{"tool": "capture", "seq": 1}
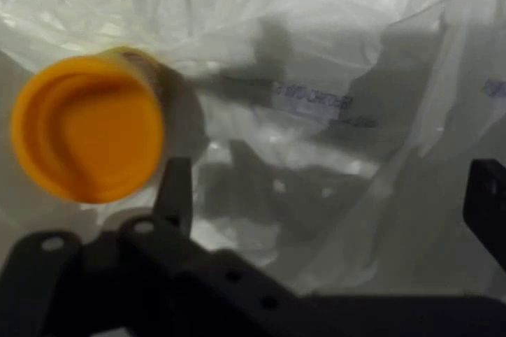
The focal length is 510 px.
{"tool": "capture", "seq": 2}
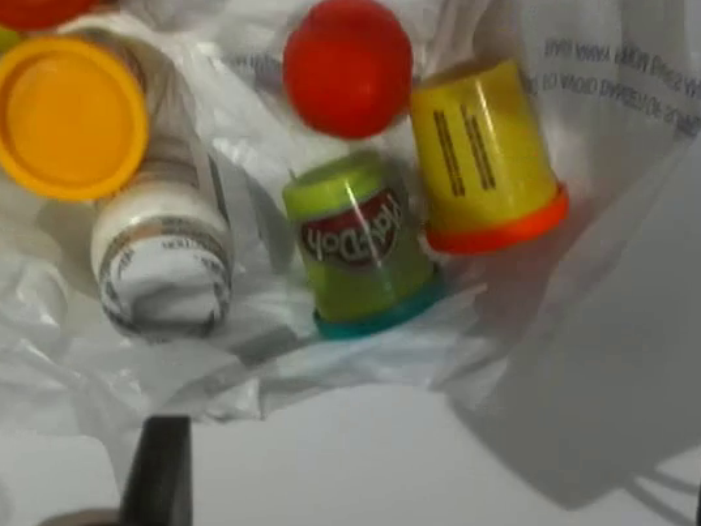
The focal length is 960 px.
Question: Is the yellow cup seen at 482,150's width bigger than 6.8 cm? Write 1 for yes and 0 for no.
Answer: 0

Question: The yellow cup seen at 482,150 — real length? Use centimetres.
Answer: 6.0 cm

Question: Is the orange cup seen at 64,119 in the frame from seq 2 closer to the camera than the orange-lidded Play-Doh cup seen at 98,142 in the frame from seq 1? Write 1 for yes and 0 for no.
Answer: 0

